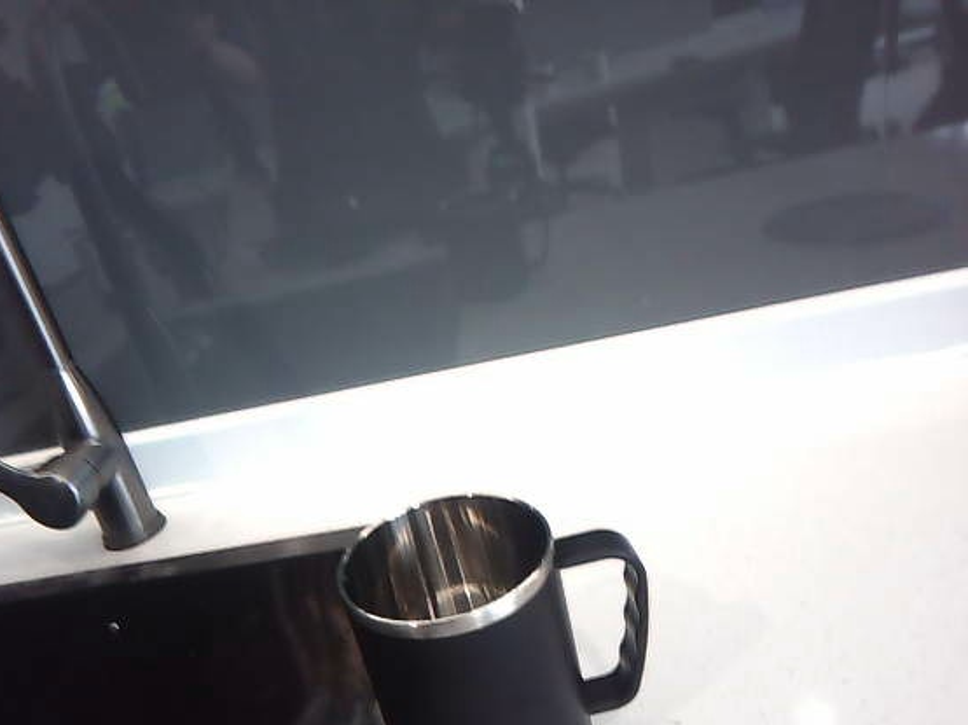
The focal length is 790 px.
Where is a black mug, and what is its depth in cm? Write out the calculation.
Position in the image: (449, 586)
Opposite edges: (376, 698), (648, 608)
Size in the image = sqrt((648 - 376)^2 + (698 - 608)^2) = 287 px
True size ≈ 11.1 cm
Depth = focal length * true size / size in the image = 790 * 11.1 / 287 = 30.6 cm
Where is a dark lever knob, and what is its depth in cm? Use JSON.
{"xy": [56, 493], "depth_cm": 52.9}
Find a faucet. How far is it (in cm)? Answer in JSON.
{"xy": [96, 476], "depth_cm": 56.4}
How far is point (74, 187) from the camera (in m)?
0.585
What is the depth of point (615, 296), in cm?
59.4
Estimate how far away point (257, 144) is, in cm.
56.5
